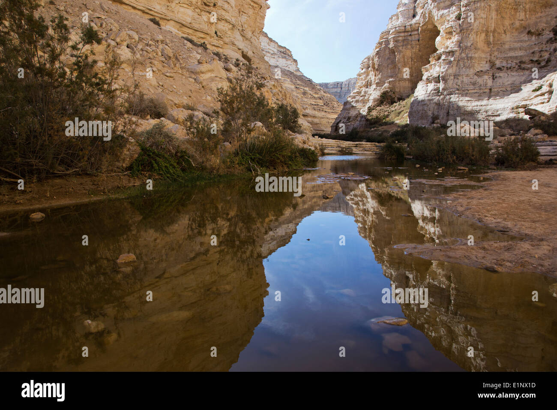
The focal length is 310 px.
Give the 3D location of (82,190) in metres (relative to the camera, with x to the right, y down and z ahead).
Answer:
(-4.03, -0.30, 6.29)

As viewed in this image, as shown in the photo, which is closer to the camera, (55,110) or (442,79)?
(55,110)

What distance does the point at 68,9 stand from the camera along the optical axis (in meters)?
17.7

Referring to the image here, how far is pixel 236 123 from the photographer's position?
428 inches

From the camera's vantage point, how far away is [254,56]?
36.5 metres

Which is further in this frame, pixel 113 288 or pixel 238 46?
pixel 238 46

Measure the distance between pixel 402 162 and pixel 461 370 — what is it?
56.4 ft

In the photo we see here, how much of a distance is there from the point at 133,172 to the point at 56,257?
4.76 meters

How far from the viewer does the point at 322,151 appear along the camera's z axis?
81.7ft

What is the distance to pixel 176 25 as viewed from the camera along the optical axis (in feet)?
90.8

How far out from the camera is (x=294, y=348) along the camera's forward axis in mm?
1746

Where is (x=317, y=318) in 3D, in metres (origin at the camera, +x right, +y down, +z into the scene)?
(0.26, 0.76, 2.06)

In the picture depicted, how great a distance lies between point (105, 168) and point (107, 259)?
4.54 m

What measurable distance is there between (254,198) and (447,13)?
4304 centimetres

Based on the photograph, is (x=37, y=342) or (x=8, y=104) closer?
(x=37, y=342)

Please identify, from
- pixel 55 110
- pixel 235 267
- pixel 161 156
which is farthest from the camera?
pixel 161 156

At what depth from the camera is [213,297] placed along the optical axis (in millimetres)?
2311

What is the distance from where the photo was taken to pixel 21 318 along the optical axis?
2.06 meters

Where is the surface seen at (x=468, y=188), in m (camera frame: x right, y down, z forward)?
(4.31, -0.38, 6.98)

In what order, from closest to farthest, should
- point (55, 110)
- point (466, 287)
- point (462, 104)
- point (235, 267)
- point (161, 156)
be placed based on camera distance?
1. point (466, 287)
2. point (235, 267)
3. point (55, 110)
4. point (161, 156)
5. point (462, 104)

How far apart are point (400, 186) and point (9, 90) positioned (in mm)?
8424

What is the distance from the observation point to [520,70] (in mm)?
28891

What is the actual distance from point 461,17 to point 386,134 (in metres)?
14.1
